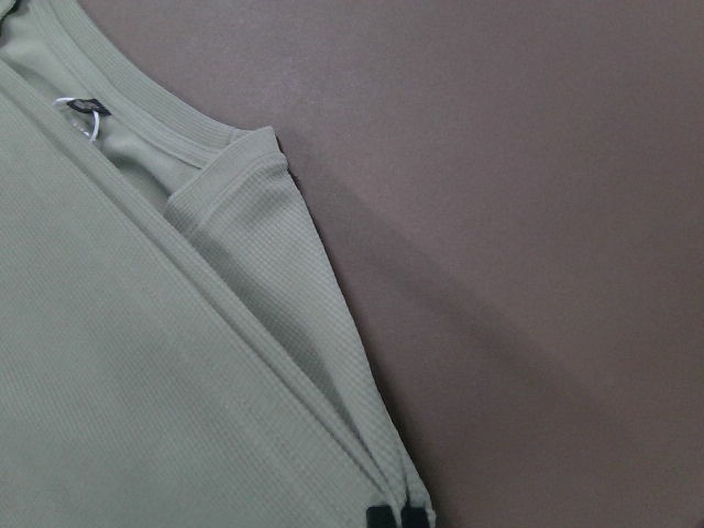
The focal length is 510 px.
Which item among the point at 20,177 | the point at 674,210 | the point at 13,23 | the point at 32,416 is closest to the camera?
the point at 674,210

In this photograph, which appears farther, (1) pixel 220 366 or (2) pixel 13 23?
(2) pixel 13 23

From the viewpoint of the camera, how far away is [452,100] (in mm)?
228

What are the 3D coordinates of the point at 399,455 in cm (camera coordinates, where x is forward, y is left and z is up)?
(17.6, -1.6, -6.7)

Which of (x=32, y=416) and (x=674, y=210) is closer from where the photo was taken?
(x=674, y=210)

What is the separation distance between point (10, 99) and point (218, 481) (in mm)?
225

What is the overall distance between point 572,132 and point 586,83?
0.02m

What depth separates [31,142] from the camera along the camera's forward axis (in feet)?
0.84

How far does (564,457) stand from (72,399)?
0.20m

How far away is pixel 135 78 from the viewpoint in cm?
26.0

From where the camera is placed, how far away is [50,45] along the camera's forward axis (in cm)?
27.2

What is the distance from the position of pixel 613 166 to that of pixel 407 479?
0.15m

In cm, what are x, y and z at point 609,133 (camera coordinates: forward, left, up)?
(21.2, -10.7, 5.4)

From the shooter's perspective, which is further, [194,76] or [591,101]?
[194,76]

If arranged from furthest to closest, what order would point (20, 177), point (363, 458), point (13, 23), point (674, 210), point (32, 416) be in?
point (13, 23), point (20, 177), point (32, 416), point (674, 210), point (363, 458)

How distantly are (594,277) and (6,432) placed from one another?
10.28 inches

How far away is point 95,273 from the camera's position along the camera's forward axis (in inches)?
9.09

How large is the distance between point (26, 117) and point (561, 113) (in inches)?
10.34

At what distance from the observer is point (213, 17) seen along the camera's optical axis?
0.26 metres

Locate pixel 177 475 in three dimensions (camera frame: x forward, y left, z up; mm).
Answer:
(202, 70, -85)

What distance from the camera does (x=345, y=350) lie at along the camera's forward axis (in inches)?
7.83

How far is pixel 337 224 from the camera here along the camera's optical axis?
8.87 inches

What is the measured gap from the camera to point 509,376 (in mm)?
200
